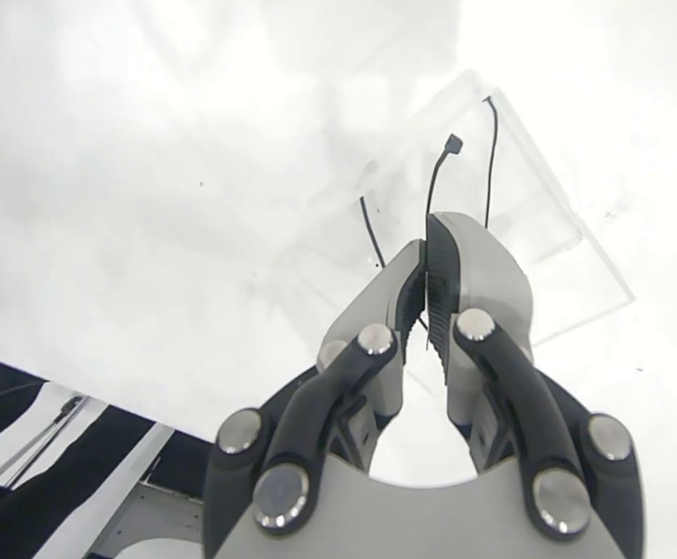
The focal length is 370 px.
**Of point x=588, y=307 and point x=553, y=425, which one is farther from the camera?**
point x=588, y=307

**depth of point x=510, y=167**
13.3 cm

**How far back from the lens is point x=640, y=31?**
9.5 cm

